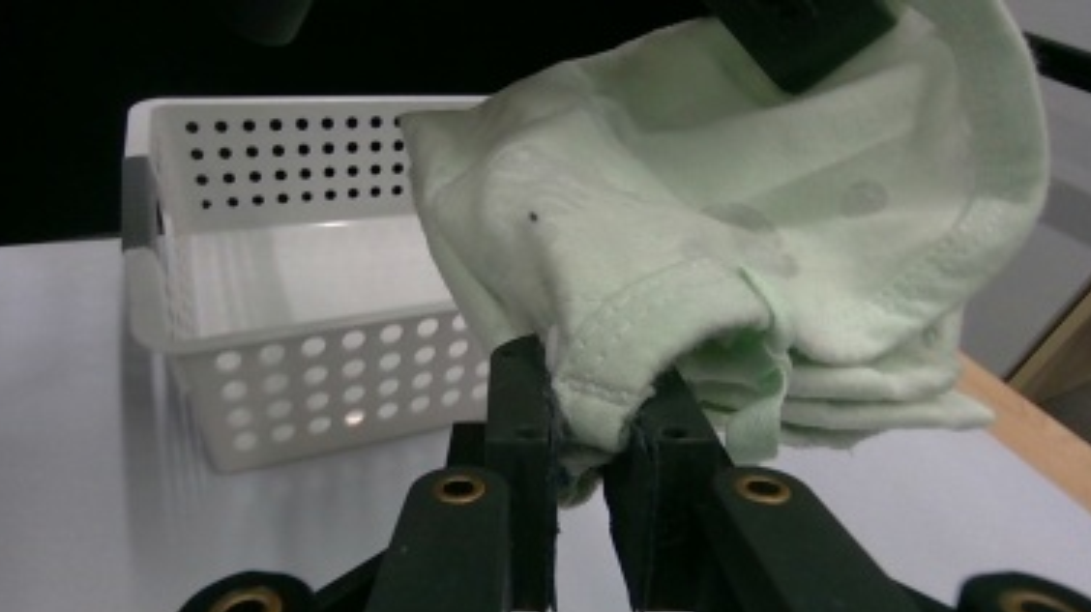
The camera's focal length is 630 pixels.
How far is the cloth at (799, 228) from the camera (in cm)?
11.3
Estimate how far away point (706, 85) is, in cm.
13.4
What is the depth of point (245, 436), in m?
0.25
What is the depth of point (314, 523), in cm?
25.7
